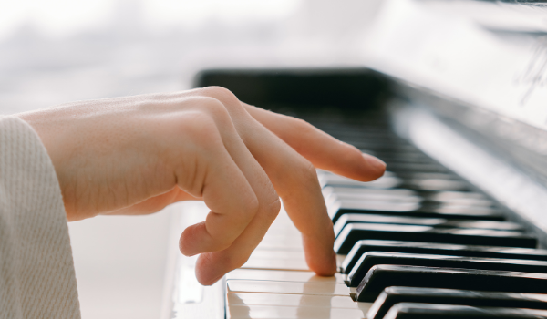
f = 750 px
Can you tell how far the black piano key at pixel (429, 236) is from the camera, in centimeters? 33.1 cm.
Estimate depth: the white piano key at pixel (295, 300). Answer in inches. 11.3 in.
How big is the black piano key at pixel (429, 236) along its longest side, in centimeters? 8.6 cm.
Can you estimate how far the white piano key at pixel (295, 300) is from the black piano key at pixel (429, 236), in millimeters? 77 mm.
